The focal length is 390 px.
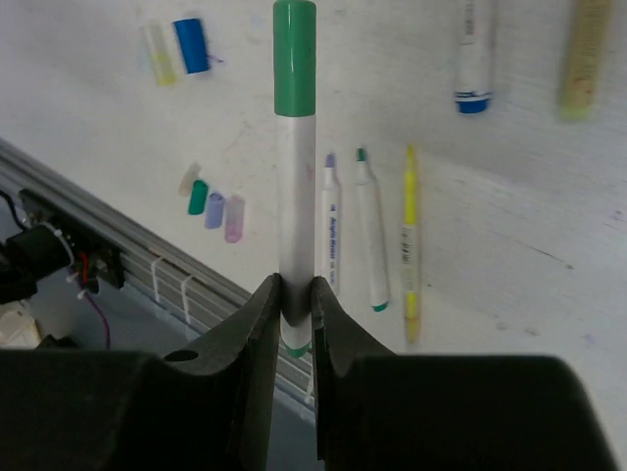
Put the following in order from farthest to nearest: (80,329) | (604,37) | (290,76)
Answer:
(80,329) → (604,37) → (290,76)

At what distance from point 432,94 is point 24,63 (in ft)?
1.324

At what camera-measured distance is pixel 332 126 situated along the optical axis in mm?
228

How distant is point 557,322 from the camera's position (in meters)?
0.211

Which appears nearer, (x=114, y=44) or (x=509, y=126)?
(x=509, y=126)

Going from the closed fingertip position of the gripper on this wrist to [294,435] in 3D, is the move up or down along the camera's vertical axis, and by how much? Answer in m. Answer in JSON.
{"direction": "down", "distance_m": 0.208}

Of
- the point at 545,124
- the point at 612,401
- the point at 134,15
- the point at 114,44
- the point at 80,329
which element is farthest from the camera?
the point at 80,329

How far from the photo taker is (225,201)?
311 mm

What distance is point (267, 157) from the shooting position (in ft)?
0.873

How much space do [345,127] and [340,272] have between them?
0.105 m

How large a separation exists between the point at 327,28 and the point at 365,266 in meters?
0.147

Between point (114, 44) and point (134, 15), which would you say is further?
point (114, 44)

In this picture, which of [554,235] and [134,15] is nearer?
[554,235]

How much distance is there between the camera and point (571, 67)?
6.02 inches

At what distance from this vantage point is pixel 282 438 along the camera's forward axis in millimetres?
463

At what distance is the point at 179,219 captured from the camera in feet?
1.175

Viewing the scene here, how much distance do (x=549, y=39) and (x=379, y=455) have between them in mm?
185

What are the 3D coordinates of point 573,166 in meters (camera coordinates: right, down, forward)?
(0.118, -0.034, 0.172)

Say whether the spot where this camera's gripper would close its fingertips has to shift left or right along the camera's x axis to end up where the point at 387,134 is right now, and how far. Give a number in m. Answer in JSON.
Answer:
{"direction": "right", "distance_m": 0.047}

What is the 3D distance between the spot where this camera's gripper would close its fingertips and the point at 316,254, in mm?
135

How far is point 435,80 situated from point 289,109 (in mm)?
108

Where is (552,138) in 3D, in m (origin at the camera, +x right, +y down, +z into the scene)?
(0.108, -0.046, 0.172)

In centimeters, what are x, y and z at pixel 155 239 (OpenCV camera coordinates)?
(-16.8, -0.1, 40.5)

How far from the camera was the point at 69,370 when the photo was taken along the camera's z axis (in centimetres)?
3.3

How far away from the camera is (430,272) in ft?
0.785

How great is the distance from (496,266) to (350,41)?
0.477ft

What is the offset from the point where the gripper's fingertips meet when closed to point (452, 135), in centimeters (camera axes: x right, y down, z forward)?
(7.7, -7.0, 4.5)
